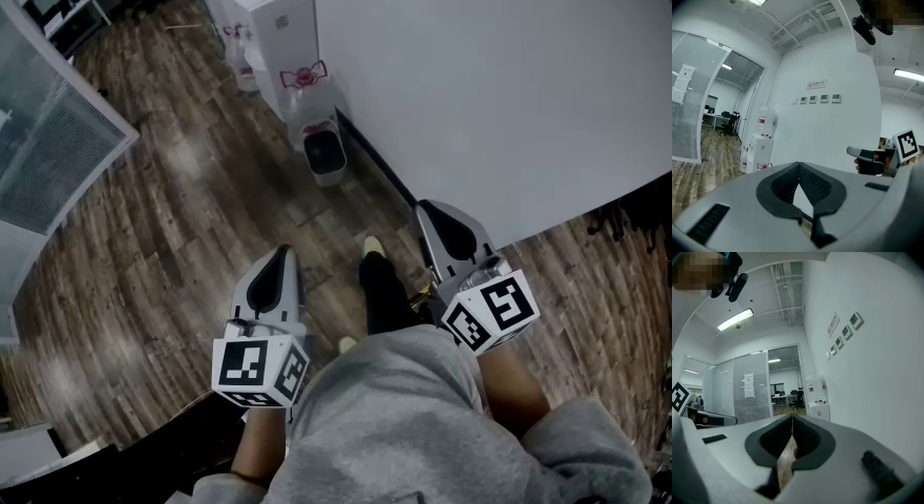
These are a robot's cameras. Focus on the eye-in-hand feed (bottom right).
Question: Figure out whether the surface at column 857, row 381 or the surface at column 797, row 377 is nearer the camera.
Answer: surface at column 857, row 381

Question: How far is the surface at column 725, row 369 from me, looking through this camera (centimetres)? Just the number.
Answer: 201

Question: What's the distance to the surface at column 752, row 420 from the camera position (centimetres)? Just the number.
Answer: 172

